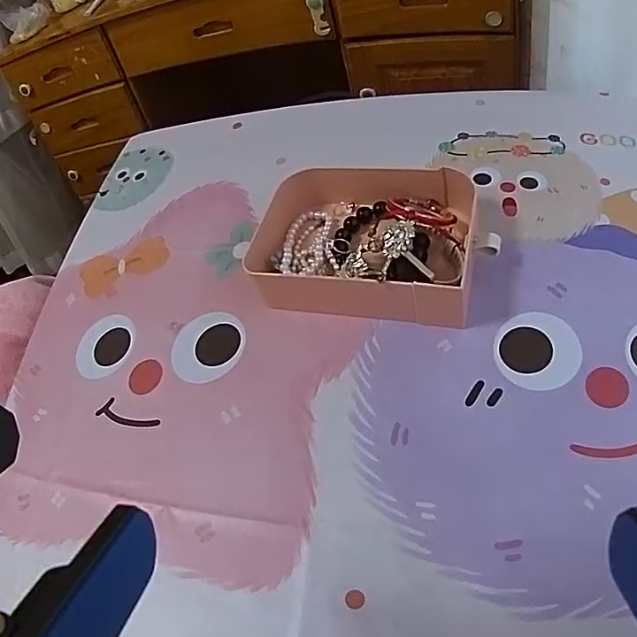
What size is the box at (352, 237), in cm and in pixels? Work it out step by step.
Real size ≈ 18.3 cm
Edge pixels: (259, 227), (473, 250)
Apparent size = √((473 − 259)² + (250 − 227)²) = 215 px
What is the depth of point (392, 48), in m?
0.934
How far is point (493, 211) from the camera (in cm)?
47.4
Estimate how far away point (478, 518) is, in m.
0.335
